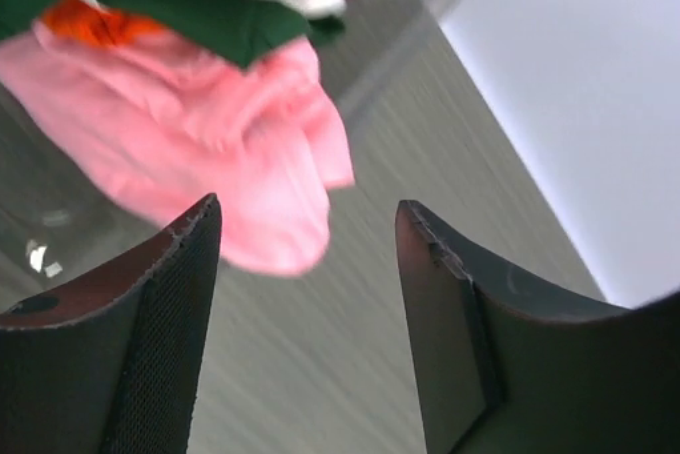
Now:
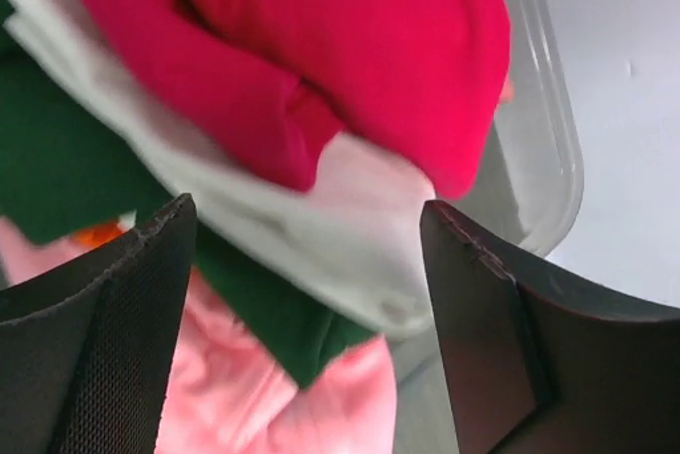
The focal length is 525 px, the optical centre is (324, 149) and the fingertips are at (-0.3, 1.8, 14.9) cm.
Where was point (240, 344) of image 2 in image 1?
[206, 76]
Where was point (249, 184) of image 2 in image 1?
out of view
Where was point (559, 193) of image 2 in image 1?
out of view
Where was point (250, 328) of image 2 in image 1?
[210, 49]
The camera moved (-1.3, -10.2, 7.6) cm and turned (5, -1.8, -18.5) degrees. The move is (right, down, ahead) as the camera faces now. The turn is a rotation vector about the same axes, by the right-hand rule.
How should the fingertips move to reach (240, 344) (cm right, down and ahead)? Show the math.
Match in image 1: (206, 76)
Lens distortion: small
Without the rotation = (206, 76) rotated by (-5, 1.8, 18.5) degrees = (246, 91)
Parallax in y = 91 - 344 = -253 px
Pixels from centre = 91 - 149 = -58 px
Depth = (focal length * move down - pixels from centre * move ahead) / parallax = (525 * (-10.2) - (-58) * 7.6) / (-253) = (-5355 - (-440.8)) / (-253) = -4914.2 / (-253) = 19.4 cm
Right of the camera = (x - centre x) * depth / focal length = (240 - 324) * 19.4 / 525 = -3.1 cm
Down from the camera = (y - centre y) * depth / focal length = (344 - 149) * 19.4 / 525 = 7.2 cm
Offset = (right, down, depth) - fingertips = (-3.1, 7.2, 19.4) - (-0.3, 1.8, 14.9) = (-2.8, 5.4, 4.5) cm
Would closing now pinch that exact spot? no
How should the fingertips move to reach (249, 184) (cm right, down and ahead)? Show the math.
Match in image 1: out of view, so can't triangulate
Depth: about 15.9 cm
Right of the camera = (x - centre x) * depth / focal length = (249 - 324) * 15.9 / 525 = -2.3 cm
Down from the camera = (y - centre y) * depth / focal length = (184 - 149) * 15.9 / 525 = 1.1 cm
Offset = (right, down, depth) - fingertips = (-2.3, 1.1, 15.9) - (-0.3, 1.8, 14.9) = (-2.0, -0.7, 1.0) cm
Would closing now pinch that exact spot? maybe
